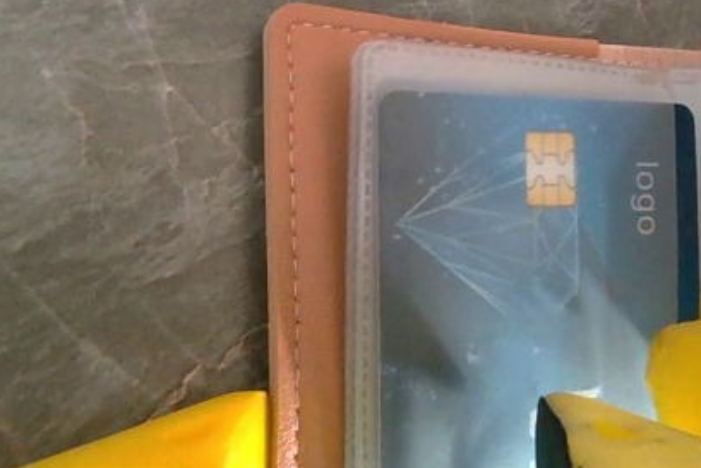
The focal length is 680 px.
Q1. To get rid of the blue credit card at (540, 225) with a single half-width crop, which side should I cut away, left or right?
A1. Right.

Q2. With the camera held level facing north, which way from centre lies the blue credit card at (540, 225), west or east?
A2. East.

